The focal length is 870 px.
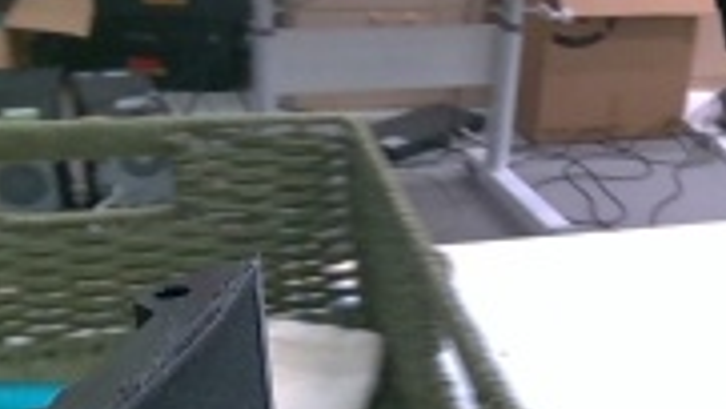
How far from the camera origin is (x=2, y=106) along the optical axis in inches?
66.94

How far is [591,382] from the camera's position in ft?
1.441

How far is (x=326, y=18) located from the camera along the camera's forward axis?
2636mm

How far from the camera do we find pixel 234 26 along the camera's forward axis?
2724mm

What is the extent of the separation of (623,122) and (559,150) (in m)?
0.236

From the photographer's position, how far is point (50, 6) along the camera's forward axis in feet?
8.693

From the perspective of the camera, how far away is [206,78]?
2.799 meters

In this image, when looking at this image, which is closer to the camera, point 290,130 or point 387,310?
point 387,310

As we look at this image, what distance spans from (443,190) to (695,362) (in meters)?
1.792

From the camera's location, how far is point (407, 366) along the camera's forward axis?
14.79 inches

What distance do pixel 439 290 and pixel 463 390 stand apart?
3.7 centimetres

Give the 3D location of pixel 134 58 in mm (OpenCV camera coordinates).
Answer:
(-666, -433, 2794)

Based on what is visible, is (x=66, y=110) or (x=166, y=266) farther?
(x=66, y=110)

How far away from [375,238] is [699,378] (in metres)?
0.194

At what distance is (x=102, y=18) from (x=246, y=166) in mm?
2444

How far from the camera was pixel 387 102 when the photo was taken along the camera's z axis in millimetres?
2772

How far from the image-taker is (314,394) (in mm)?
398

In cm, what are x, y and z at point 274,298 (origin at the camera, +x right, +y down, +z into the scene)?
(-4.4, 5.0, 47.0)

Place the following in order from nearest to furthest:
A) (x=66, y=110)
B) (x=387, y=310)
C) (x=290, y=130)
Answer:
(x=387, y=310), (x=290, y=130), (x=66, y=110)

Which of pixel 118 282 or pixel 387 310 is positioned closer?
pixel 387 310

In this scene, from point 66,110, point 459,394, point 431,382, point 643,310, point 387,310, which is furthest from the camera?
point 66,110

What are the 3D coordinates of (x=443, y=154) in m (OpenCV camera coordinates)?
(0.235, -0.139, 2.471)

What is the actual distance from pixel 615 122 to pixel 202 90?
1272 millimetres
